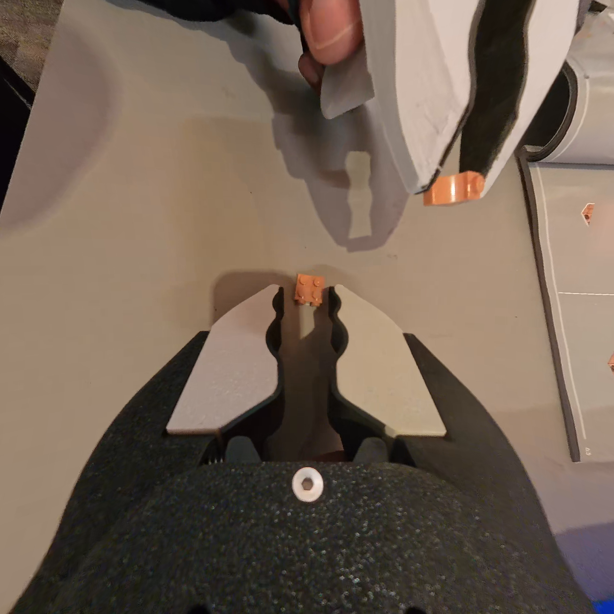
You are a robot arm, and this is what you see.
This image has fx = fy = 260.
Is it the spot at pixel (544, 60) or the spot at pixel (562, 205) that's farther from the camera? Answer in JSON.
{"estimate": "spot at pixel (562, 205)"}
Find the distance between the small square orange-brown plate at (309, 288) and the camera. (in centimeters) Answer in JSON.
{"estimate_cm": 14.5}
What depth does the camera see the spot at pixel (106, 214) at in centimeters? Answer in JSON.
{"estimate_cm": 14.9}
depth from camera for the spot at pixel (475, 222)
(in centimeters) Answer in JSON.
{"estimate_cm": 16.6}
